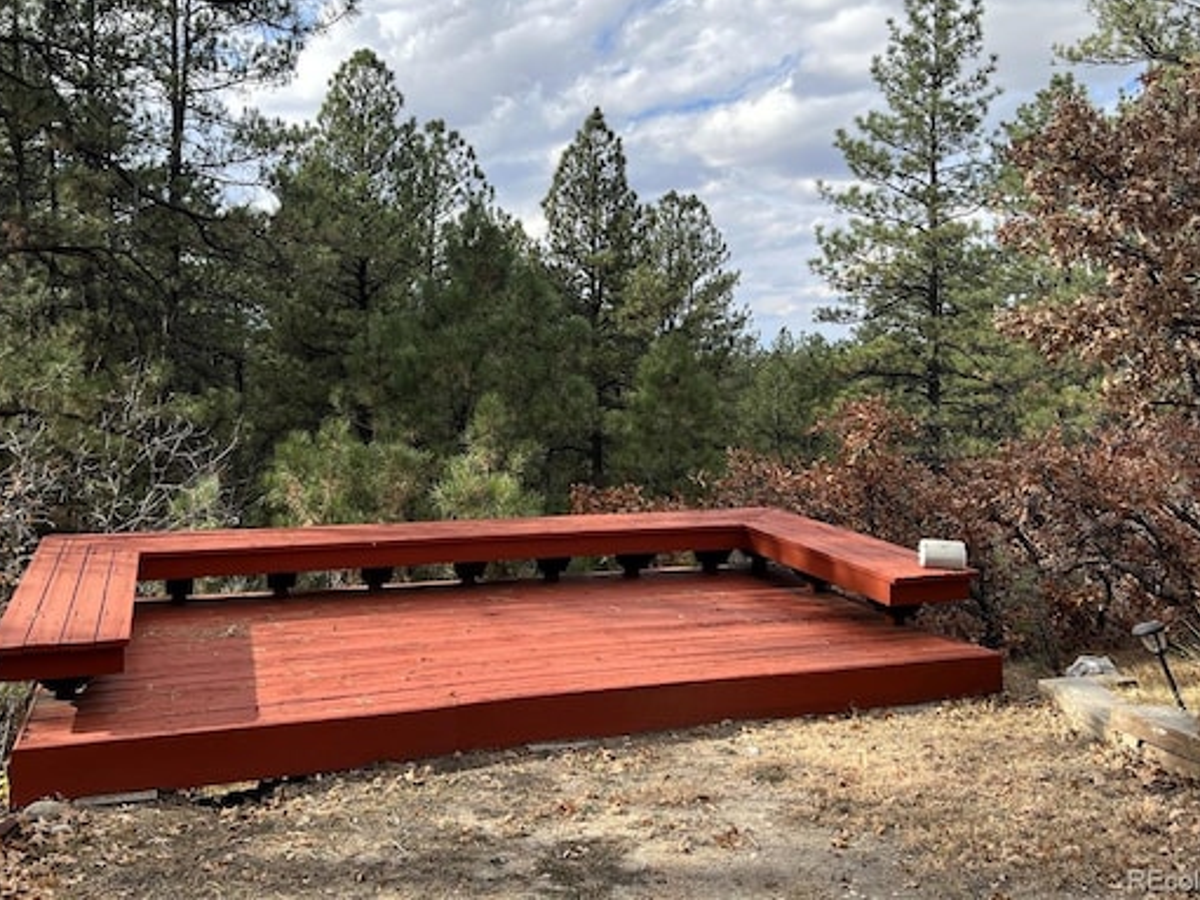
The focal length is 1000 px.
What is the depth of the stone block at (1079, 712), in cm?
393.6
